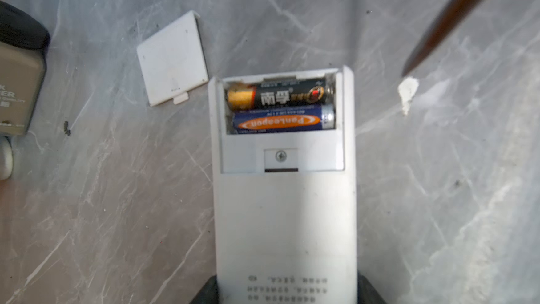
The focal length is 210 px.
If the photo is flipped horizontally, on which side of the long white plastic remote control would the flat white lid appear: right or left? right
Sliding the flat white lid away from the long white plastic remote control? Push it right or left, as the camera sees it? left
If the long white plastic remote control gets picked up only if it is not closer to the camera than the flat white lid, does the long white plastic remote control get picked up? no
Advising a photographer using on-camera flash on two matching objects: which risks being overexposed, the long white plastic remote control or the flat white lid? the long white plastic remote control
